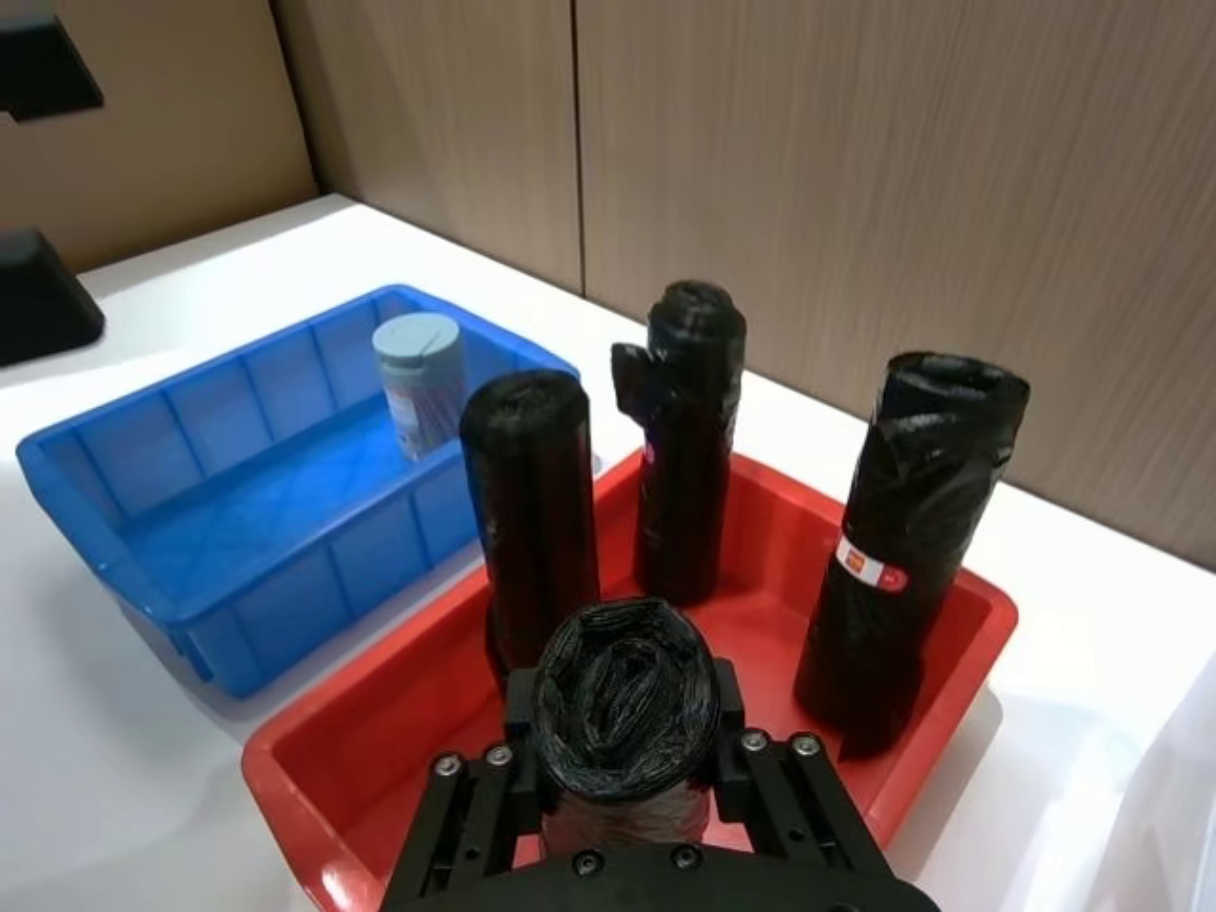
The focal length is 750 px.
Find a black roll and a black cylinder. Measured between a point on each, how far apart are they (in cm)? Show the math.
Black roll: pixel (947, 413), depth ≈ 23.5 cm
Black cylinder: pixel (525, 436), depth ≈ 22.8 cm
Offset across the image ≈ 13.2 cm
Depth offset = 23.5 − 22.8 = 0.7 cm
Distance = √(offset across the image² + depth offset²) = √(13.2² + 0.7²) = 13.2 cm
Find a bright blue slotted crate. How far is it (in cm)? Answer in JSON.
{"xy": [242, 498], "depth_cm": 43.9}
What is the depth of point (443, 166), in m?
0.670
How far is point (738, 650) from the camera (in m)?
0.356
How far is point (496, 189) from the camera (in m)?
0.635
